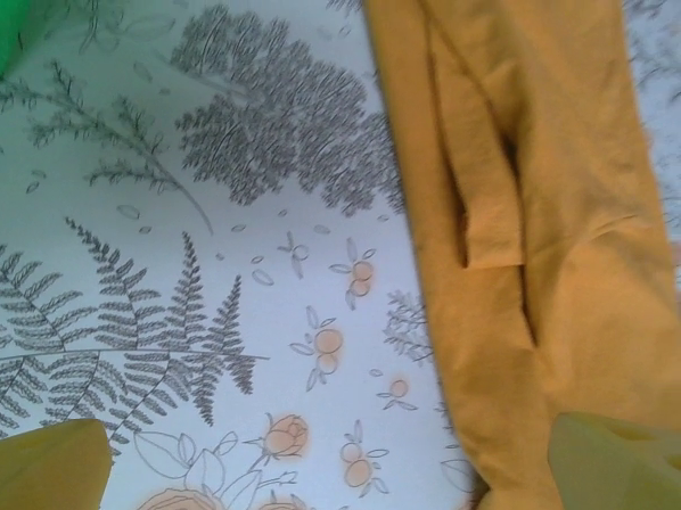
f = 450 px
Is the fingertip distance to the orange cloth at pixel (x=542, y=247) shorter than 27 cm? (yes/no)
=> Yes.
